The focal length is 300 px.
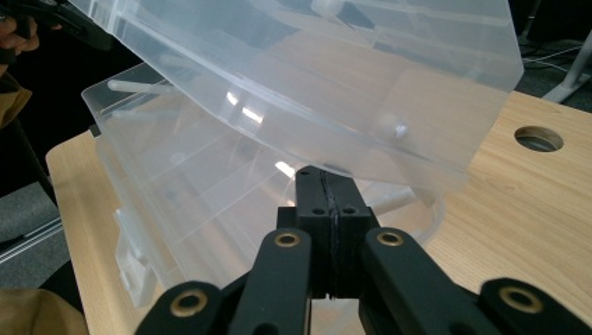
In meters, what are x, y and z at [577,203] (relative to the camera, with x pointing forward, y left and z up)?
(0.303, -0.283, -0.036)

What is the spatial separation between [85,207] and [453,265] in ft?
1.482

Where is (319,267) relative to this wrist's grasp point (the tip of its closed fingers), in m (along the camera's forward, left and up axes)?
(-0.032, 0.003, -0.020)

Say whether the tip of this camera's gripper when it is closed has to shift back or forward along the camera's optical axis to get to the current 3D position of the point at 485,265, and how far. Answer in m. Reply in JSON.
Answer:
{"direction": "forward", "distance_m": 0.161}

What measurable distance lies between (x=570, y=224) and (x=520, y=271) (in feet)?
0.260

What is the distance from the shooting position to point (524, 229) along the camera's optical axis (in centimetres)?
29.2

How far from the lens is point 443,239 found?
0.977 ft

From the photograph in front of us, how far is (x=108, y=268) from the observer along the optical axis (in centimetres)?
33.3

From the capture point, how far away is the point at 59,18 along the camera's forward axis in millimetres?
276

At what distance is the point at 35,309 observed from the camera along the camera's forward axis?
1.014ft

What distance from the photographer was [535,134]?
0.380 m

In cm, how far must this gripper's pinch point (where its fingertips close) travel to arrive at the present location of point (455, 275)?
22.8

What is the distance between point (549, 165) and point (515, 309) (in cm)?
38.2

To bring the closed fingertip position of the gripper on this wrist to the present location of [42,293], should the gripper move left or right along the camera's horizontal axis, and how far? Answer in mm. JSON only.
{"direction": "left", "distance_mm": 289}

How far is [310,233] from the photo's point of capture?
8.0cm

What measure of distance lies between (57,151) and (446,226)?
23.84 inches

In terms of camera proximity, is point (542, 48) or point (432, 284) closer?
point (432, 284)

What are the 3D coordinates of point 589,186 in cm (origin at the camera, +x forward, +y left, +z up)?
(31.4, -30.6, -2.0)

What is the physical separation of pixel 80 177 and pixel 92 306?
0.231m

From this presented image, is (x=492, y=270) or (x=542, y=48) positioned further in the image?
(x=542, y=48)

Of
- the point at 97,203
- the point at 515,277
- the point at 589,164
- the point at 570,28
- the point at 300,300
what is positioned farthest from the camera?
the point at 570,28

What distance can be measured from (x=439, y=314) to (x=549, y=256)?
30.7 centimetres

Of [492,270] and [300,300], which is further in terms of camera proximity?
[492,270]

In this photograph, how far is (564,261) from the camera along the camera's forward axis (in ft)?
0.872

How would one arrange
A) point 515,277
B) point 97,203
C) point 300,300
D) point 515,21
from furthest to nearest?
point 515,21, point 97,203, point 515,277, point 300,300

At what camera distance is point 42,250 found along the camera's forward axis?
1.141 meters

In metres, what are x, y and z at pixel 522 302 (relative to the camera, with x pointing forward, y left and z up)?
(0.053, -0.040, -0.024)
